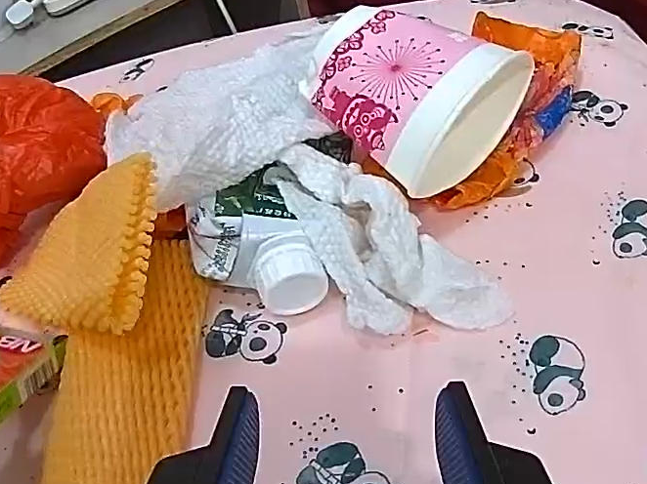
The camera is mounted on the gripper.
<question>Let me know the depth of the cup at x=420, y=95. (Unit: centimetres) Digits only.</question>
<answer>24</answer>
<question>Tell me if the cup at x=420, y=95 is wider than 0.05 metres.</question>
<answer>yes</answer>
